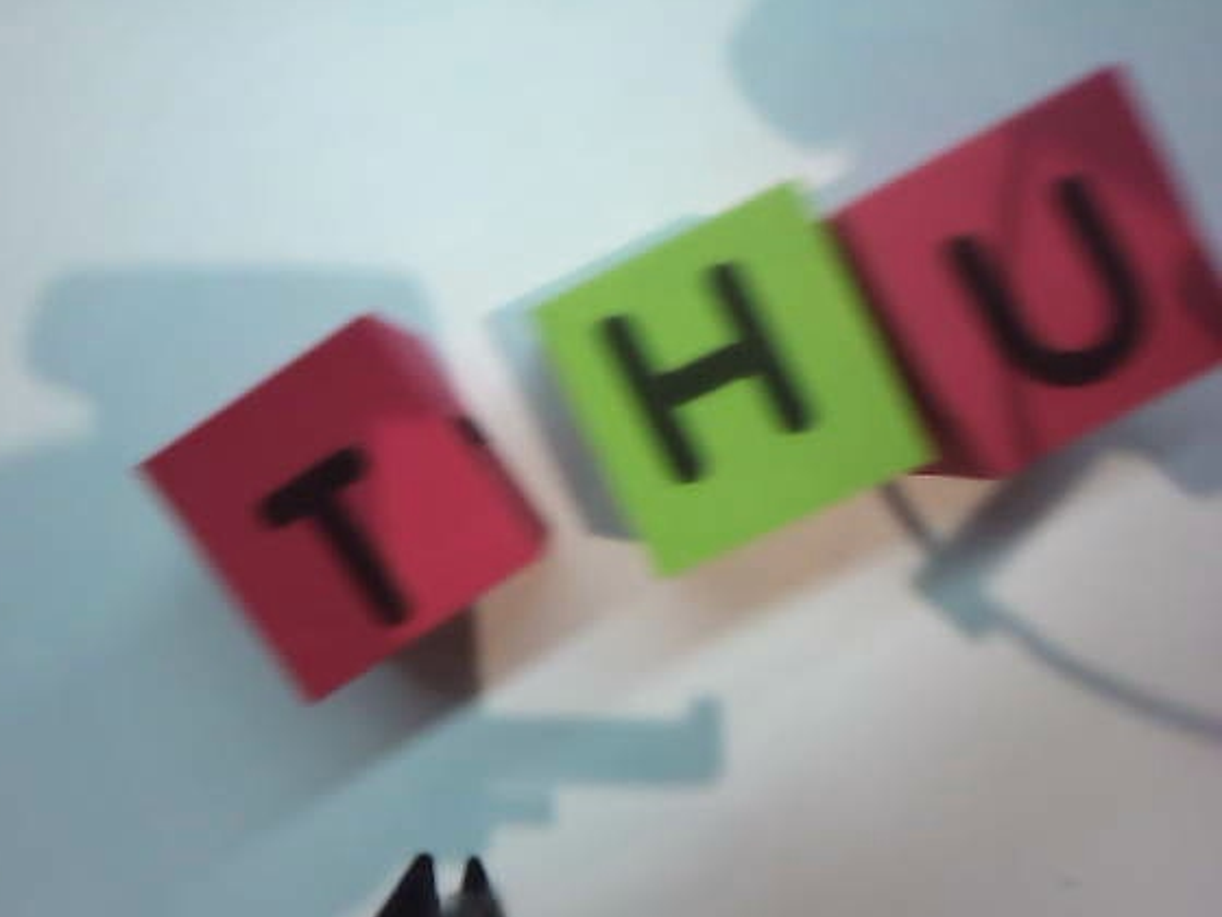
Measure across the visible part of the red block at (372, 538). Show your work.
Actual size ≈ 5.1 cm
Opposite edges: (266, 381), (433, 627)
Size in pixels = √((433 - 266)² + (627 - 381)²) = 297 px
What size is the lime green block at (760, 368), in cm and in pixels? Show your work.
Actual size ≈ 5.0 cm
Opposite edges: (594, 452), (867, 315)
Size in pixels = √((867 - 594)² + (452 - 315)²) = 305 px
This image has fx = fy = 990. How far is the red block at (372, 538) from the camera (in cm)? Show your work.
Distance = focal length × actual size / size in pixels = 990 × 5.1 / 297 = 17.0 cm
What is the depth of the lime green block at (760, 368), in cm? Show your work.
Distance = focal length × actual size / size in pixels = 990 × 5.0 / 305 = 16.2 cm
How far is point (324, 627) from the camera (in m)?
0.171
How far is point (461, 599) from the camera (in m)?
0.169
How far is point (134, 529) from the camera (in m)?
0.223
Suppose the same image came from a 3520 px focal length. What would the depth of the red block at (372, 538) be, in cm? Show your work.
Distance = focal length × actual size / size in pixels = 3520 × 5.1 / 297 = 60.4 cm
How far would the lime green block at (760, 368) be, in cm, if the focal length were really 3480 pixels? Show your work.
Distance = focal length × actual size / size in pixels = 3480 × 5.0 / 305 = 57.0 cm
